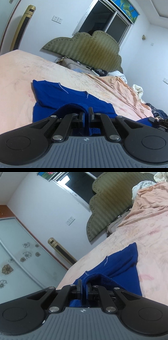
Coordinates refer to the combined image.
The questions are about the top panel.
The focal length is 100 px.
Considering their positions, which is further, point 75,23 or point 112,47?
point 112,47

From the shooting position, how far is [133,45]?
2.22 m

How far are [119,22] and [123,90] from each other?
1.69m

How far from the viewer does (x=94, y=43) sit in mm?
1718

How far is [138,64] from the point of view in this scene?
231.9 cm

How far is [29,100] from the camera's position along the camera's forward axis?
0.30 m

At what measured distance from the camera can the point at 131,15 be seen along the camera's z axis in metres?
1.70

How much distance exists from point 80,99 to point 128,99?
1.875 feet

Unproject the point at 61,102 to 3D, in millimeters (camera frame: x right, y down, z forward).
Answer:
(-89, 75, 375)

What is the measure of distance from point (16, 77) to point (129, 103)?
2.833 ft

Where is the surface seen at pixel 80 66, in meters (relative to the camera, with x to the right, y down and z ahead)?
(-0.055, -0.276, 1.514)

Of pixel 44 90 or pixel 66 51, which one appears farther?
pixel 66 51

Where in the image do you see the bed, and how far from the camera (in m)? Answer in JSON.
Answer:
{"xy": [7, 80], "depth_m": 0.305}

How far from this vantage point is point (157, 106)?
164.7 cm

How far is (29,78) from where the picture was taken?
1.402 ft

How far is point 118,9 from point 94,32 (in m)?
0.87

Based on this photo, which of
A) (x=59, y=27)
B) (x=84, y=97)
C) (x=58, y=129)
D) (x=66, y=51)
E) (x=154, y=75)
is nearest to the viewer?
(x=58, y=129)

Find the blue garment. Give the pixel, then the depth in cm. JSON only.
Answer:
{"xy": [56, 94], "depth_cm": 41.0}

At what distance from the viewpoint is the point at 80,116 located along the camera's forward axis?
0.324 feet
